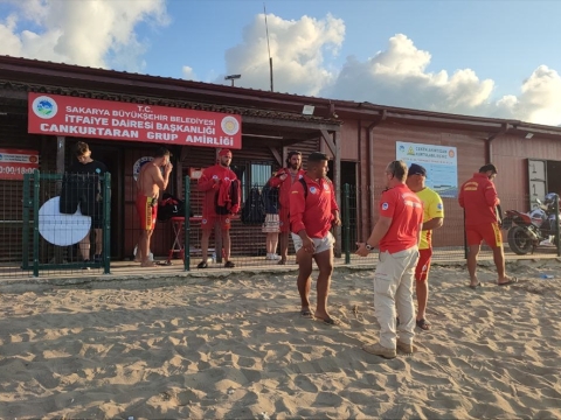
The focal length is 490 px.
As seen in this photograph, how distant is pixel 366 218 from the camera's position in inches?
474

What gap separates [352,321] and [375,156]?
7695 millimetres

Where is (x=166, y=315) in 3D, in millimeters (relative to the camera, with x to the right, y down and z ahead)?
(-1189, 1104, 5093)

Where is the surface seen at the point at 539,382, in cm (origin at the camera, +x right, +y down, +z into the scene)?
(209, 139, 392)

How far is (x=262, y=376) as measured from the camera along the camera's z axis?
3764mm

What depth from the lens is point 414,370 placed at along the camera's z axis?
4.02m

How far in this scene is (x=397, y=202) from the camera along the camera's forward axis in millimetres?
4123

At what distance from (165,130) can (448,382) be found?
21.0 feet

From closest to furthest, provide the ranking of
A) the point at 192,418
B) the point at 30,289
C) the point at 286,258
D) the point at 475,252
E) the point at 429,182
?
the point at 192,418
the point at 30,289
the point at 475,252
the point at 286,258
the point at 429,182

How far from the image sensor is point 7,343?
13.6ft

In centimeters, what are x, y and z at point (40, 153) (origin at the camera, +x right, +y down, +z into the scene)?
(-444, -105, 903)

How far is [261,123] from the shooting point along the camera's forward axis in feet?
30.7

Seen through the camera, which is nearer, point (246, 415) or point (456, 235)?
point (246, 415)

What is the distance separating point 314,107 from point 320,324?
7386 millimetres

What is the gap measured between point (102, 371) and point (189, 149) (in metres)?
6.97

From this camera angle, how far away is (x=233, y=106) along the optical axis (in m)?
10.0

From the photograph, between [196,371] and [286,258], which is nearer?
[196,371]

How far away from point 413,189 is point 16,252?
713cm

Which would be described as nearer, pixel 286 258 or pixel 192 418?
pixel 192 418

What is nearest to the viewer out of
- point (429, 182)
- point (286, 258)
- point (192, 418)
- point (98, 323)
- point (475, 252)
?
point (192, 418)

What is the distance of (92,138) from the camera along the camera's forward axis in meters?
8.34

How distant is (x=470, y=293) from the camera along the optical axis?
22.4 ft

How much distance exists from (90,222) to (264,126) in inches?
170
